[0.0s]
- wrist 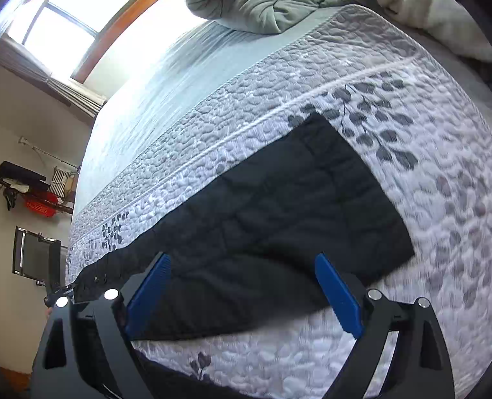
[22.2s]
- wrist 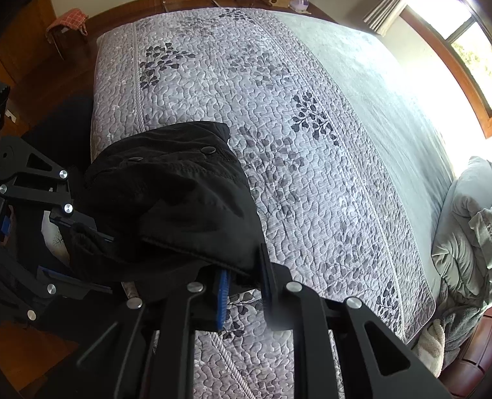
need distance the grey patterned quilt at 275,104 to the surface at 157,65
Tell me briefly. Around 345 mm, point to point.
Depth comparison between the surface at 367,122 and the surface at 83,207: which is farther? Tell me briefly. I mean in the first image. It's the surface at 83,207.
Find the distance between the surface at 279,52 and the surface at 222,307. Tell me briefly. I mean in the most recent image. Around 725 mm.
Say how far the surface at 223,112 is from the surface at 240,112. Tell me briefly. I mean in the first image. Somewhere around 40 mm.
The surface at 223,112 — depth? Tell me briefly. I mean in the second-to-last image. About 339 mm from the camera.
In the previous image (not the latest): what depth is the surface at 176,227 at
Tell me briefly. Looks like 296 mm.
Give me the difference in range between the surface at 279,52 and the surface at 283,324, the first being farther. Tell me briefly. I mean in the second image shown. Around 467 mm, I think.
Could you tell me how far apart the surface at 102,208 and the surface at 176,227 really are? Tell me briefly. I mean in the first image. About 470 mm, straight-line.
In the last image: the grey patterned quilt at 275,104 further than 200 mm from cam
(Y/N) Y
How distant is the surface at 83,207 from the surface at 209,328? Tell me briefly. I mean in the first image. I get 870 mm.
